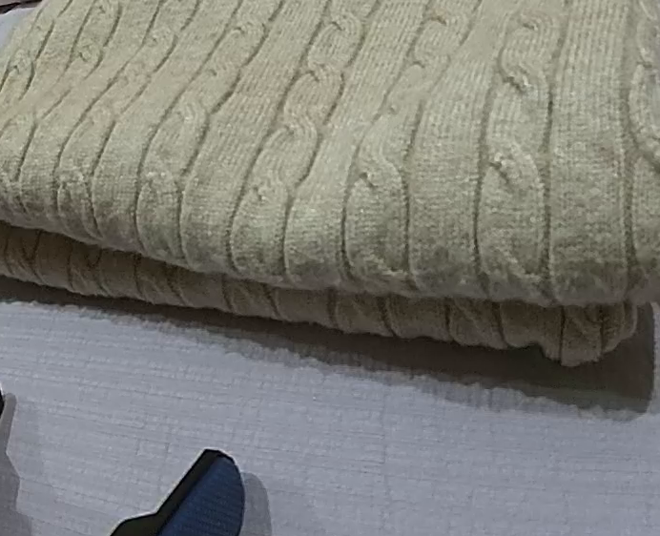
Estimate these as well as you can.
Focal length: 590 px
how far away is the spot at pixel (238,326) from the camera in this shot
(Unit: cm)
around 15.5 cm

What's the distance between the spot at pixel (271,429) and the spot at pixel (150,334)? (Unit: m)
around 0.048 m

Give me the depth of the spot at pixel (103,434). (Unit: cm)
around 14.5 cm

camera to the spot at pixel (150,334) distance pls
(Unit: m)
around 0.160 m

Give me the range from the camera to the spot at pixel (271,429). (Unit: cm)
around 13.6 cm

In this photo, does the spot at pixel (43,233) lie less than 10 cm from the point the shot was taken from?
no

